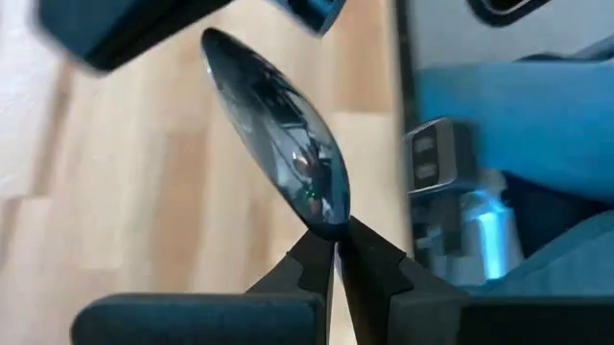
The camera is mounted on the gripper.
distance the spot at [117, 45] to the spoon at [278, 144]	4.0 centimetres
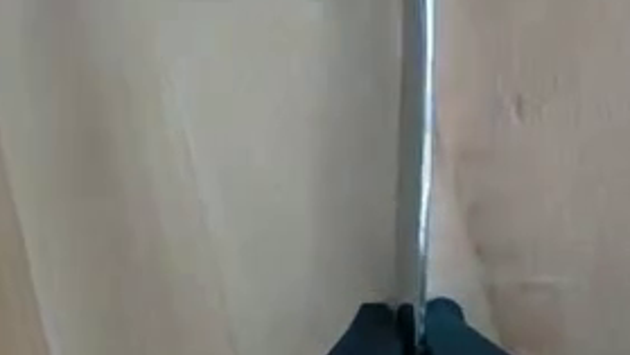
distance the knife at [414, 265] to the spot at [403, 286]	0.4 centimetres
